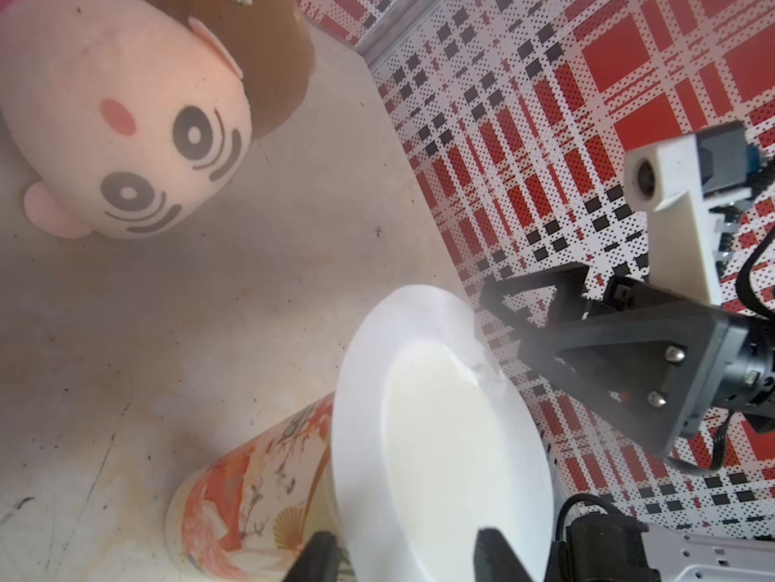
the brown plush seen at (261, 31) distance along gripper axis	26.8 centimetres
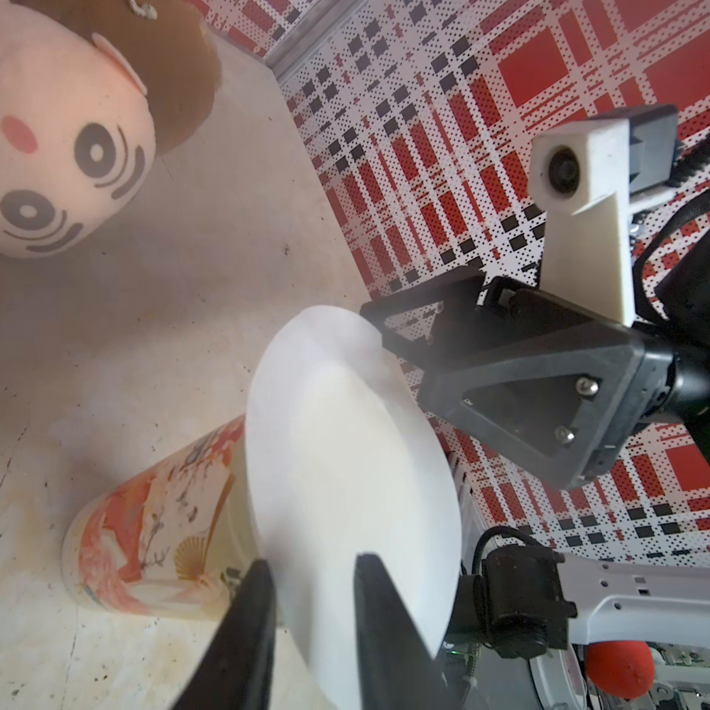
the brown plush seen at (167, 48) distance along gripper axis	27.1 centimetres
